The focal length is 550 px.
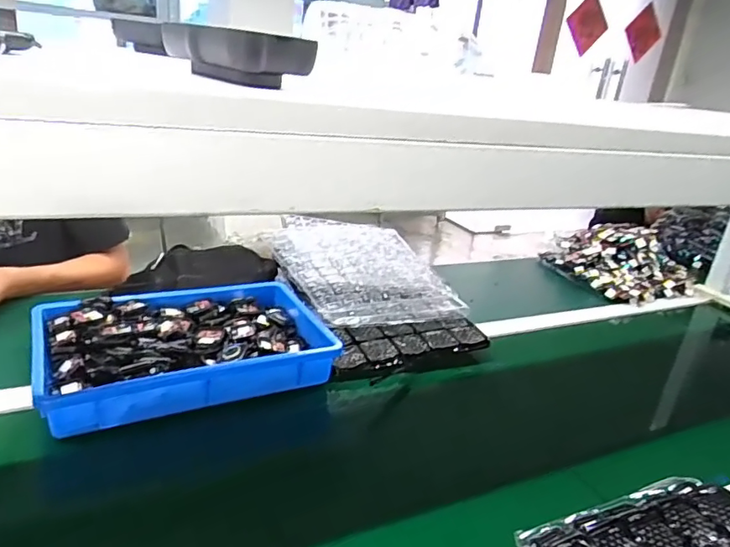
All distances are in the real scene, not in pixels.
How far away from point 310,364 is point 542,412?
0.665 meters

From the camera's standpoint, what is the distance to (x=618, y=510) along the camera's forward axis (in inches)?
21.32

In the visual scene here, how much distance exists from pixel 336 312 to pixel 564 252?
2.547ft

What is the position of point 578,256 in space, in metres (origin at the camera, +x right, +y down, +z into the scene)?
(0.501, -0.040, 1.282)

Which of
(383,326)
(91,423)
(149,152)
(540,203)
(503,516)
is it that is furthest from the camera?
(149,152)

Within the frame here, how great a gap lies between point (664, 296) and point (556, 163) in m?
0.417

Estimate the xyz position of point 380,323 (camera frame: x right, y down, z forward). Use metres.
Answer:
(0.025, 0.081, 0.885)

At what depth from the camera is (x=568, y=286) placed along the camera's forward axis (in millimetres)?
1315

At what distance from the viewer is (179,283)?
86.6 centimetres

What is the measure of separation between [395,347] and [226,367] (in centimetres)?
26.7

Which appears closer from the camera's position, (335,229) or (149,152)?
(335,229)

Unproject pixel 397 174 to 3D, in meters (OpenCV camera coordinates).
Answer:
(0.088, -0.269, 1.480)

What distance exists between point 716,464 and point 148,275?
106.9cm

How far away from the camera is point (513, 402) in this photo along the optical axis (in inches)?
46.23

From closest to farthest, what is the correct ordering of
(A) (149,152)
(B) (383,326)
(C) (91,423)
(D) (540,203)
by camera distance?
(C) (91,423)
(B) (383,326)
(D) (540,203)
(A) (149,152)

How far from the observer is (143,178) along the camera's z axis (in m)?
1.331

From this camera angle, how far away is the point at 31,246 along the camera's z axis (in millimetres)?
1015

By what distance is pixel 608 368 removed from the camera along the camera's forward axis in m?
1.182

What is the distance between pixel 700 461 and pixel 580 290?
0.421m

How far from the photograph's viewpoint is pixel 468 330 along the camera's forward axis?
0.908m

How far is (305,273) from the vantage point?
0.893 meters

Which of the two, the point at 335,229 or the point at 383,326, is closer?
the point at 383,326

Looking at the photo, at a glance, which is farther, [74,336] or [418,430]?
[418,430]
